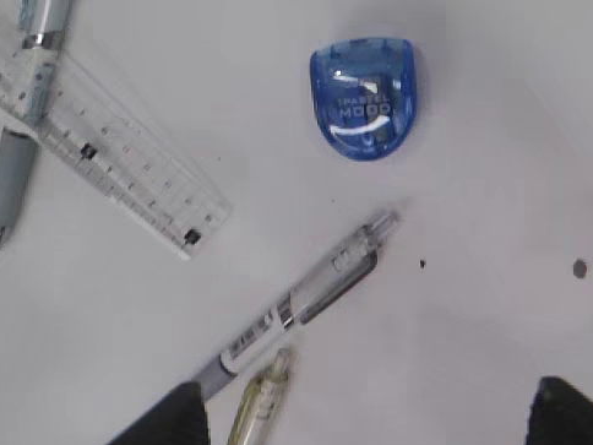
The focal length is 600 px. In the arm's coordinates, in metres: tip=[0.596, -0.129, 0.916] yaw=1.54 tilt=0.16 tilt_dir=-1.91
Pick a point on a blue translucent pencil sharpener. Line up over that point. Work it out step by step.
Blue translucent pencil sharpener: at (363, 82)
Going straight down, the gripper lands at: (405, 220)
Error right in the picture ≈ -0.015 m
Error up in the picture ≈ 0.052 m
Picture right, in the arm's axes = (cos(yaw), sin(yaw)) = (cos(1.54), sin(1.54)) = (0.031, 1.000)
Picture up, in the arm's axes = (-sin(yaw), cos(yaw)) = (-1.000, 0.031)
Move = error right · picture right + error up · picture up = -0.015 · (0.031, 1.000) + 0.052 · (-1.000, 0.031) = (-0.052, -0.013) m
New position = tip + move = (0.596, -0.129) + (-0.052, -0.013) = (0.544, -0.142) m
Distance to move = √((-0.052)² + (-0.013)²) = 0.054 m
Lined up before the move (within 0.02 m)? 0.054 ≥ 0.02, so no
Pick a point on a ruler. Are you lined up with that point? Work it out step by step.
Ruler: at (88, 129)
Going straight down, the gripper lands at: (405, 220)
Error right in the picture ≈ -0.126 m
Error up in the picture ≈ 0.031 m
Picture right, in the arm's axes = (cos(yaw), sin(yaw)) = (cos(1.54), sin(1.54)) = (0.031, 1.000)
Picture up, in the arm's axes = (-sin(yaw), cos(yaw)) = (-1.000, 0.031)
Move = error right · picture right + error up · picture up = -0.126 · (0.031, 1.000) + 0.031 · (-1.000, 0.031) = (-0.035, -0.125) m
New position = tip + move = (0.596, -0.129) + (-0.035, -0.125) = (0.561, -0.254) m
Distance to move = √((-0.035)² + (-0.125)²) = 0.130 m
Lined up (within 0.02 m)? 0.130 ≥ 0.02, so no
